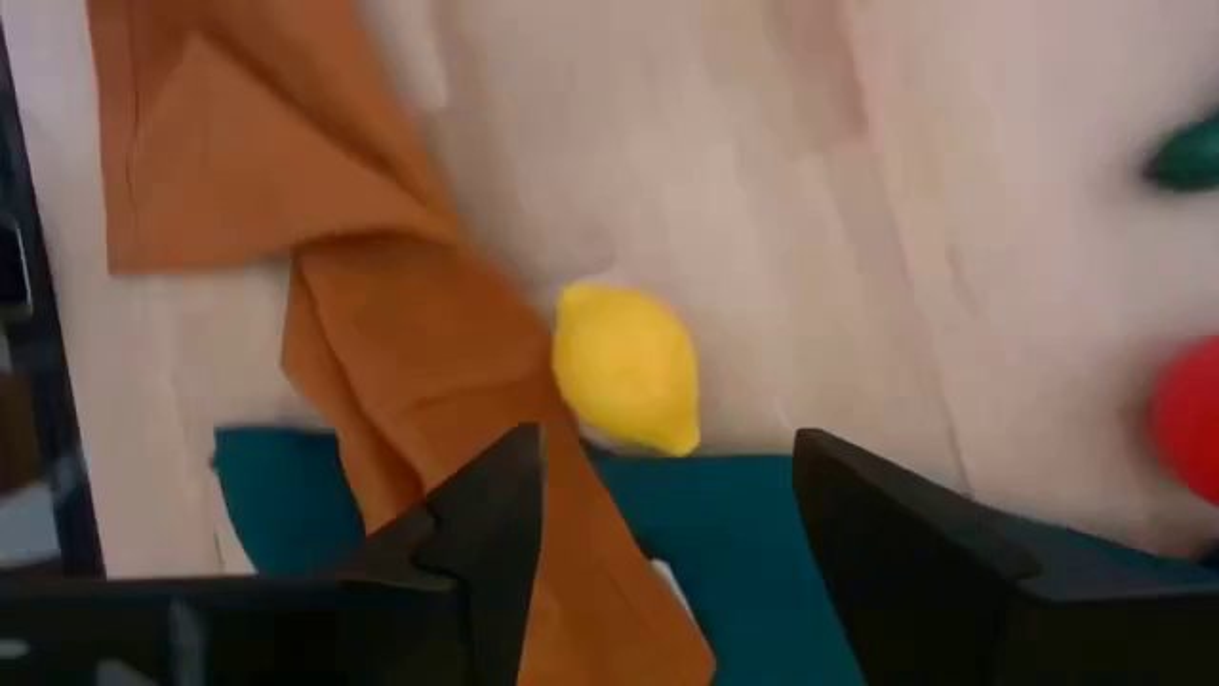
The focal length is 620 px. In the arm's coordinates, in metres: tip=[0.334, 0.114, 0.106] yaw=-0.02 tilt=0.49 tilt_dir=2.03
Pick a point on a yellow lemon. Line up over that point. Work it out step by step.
Yellow lemon: at (623, 361)
Spot straight below the gripper: (705, 427)
Error right in the picture: about -0.021 m
Error up in the picture: about 0.020 m
Picture right, in the arm's axes = (cos(yaw), sin(yaw)) = (cos(-0.02), sin(-0.02)) = (1.000, -0.020)
Picture up, in the arm's axes = (-sin(yaw), cos(yaw)) = (0.020, 1.000)
Move = error right * picture right + error up * picture up = -0.021 * (1.000, -0.020) + 0.020 * (0.020, 1.000) = (-0.021, 0.020) m
New position = tip + move = (0.334, 0.114) + (-0.021, 0.020) = (0.313, 0.134) m
Length of the move = sqrt((-0.021)^2 + 0.020^2) = 0.029 m
Lined up before the move (within 0.02 m)? 0.029 >= 0.02, so no
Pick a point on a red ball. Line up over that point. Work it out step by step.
Red ball: at (1187, 393)
Spot straight below the gripper: (705, 427)
Error right in the picture: about 0.131 m
Error up in the picture: about 0.011 m
Picture right, in the arm's axes = (cos(yaw), sin(yaw)) = (cos(-0.02), sin(-0.02)) = (1.000, -0.020)
Picture up, in the arm's axes = (-sin(yaw), cos(yaw)) = (0.020, 1.000)
Move = error right * picture right + error up * picture up = 0.131 * (1.000, -0.020) + 0.011 * (0.020, 1.000) = (0.131, 0.008) m
New position = tip + move = (0.334, 0.114) + (0.131, 0.008) = (0.465, 0.122) m
Length of the move = sqrt(0.131^2 + 0.008^2) = 0.131 m
Lined up before the move (within 0.02 m)? 0.131 >= 0.02, so no
